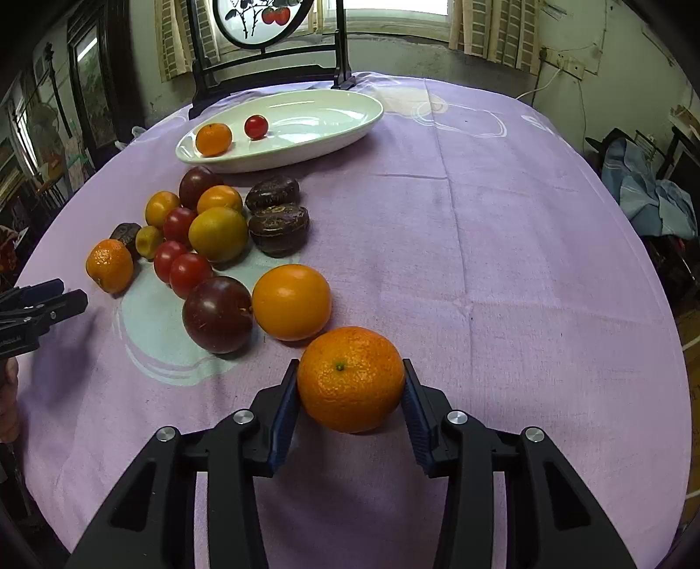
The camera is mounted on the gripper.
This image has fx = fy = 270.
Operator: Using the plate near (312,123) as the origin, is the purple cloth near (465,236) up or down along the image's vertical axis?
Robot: down
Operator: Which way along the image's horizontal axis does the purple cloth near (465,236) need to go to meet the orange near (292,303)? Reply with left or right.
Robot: left
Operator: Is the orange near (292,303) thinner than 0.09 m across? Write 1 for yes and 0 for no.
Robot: 1
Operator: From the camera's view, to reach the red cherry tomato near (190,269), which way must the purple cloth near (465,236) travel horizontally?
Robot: left
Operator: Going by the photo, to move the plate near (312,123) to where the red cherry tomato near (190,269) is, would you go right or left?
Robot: left
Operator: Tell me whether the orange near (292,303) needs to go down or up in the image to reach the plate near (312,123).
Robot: up
